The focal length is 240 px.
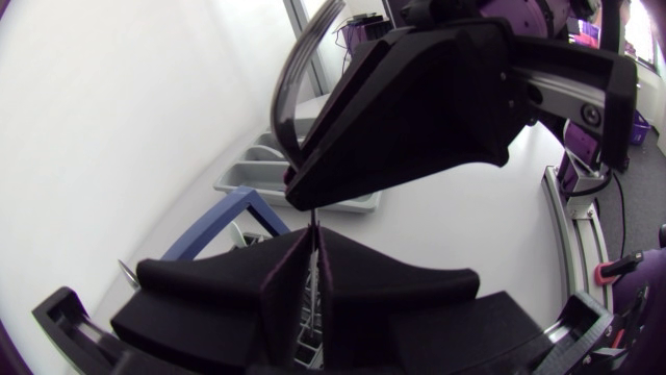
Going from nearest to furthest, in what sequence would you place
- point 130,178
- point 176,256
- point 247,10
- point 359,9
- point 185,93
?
point 176,256, point 130,178, point 185,93, point 247,10, point 359,9

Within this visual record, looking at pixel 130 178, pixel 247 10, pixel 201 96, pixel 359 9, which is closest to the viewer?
pixel 130 178

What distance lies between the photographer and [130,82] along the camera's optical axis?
1.503ft

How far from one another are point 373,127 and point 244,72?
91.6 cm

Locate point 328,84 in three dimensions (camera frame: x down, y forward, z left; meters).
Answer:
(-0.342, 0.905, -0.020)

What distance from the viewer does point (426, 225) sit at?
32.6 centimetres

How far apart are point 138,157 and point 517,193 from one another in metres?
0.873

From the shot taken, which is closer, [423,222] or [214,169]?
[423,222]

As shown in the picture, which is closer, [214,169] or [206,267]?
[206,267]

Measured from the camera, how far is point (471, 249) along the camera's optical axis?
267 millimetres

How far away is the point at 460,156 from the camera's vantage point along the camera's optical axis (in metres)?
0.074

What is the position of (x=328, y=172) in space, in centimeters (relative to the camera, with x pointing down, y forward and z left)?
(0.1, 8.3, -0.2)

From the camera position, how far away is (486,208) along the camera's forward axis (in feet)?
1.000

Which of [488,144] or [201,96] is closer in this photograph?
[488,144]

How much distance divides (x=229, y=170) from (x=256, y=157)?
8.8cm

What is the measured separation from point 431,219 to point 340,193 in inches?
11.79

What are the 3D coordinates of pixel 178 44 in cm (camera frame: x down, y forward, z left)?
(-40.3, 57.3, 46.4)

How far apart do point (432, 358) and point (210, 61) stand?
0.890 meters

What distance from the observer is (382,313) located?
0.129 feet

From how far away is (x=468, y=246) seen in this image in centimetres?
27.3

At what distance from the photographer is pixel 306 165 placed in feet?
0.283

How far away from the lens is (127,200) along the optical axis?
478mm

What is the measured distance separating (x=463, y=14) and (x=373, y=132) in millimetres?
59
